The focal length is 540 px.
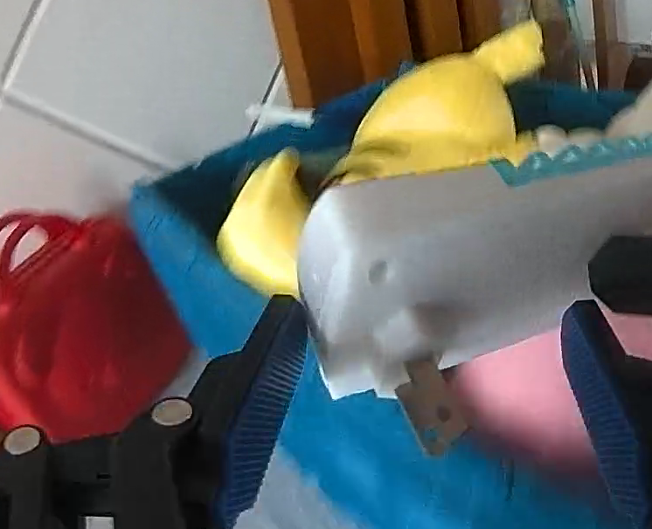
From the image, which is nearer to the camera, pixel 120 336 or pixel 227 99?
pixel 120 336

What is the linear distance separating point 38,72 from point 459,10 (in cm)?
78.1

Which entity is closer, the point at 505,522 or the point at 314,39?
the point at 505,522

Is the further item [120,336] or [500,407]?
[120,336]

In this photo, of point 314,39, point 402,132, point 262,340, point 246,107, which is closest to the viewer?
point 262,340

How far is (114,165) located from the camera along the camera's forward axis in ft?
2.483

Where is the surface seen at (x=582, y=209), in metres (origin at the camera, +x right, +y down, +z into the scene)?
(0.059, -0.012, 0.113)

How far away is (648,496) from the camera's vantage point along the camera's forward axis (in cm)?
6.4

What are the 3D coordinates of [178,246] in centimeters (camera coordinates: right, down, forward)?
(-11.7, -1.1, 41.6)

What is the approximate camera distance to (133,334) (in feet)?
2.137

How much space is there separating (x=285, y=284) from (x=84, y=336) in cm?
38.7

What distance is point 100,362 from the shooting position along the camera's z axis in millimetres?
604

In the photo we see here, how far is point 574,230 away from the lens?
0.374ft

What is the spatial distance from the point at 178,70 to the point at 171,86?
0.091ft

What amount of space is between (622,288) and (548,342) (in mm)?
110

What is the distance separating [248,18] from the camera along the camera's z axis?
32.02 inches

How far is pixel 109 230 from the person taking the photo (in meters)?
0.654

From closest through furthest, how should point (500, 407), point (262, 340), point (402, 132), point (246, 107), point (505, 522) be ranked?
point (262, 340), point (505, 522), point (500, 407), point (402, 132), point (246, 107)

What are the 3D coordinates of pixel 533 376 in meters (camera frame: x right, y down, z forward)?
(0.082, 0.048, 0.203)

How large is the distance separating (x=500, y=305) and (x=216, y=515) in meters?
0.078

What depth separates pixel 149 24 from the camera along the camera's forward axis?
0.717 metres

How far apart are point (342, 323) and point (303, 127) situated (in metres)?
0.521

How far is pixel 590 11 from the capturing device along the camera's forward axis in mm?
1201
